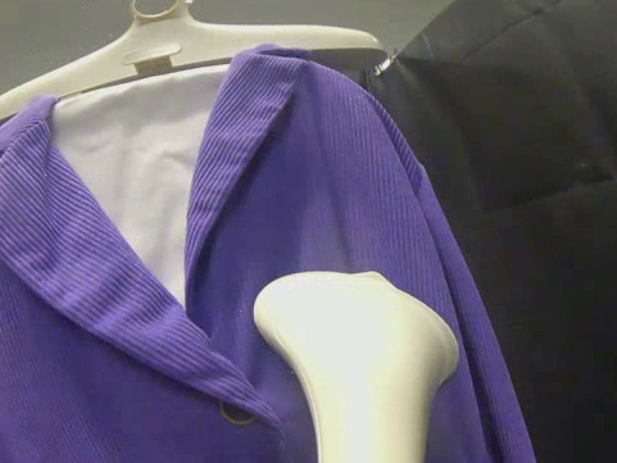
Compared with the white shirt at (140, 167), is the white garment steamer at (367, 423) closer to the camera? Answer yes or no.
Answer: Yes.
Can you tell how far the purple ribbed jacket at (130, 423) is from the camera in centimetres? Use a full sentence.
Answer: From the lens, the purple ribbed jacket at (130, 423) is about 19.0 cm away.
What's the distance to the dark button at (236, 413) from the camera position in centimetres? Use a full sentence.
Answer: The dark button at (236, 413) lies at roughly 19.1 cm from the camera.
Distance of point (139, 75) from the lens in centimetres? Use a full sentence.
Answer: The distance between the lens and point (139, 75) is 29.8 cm.
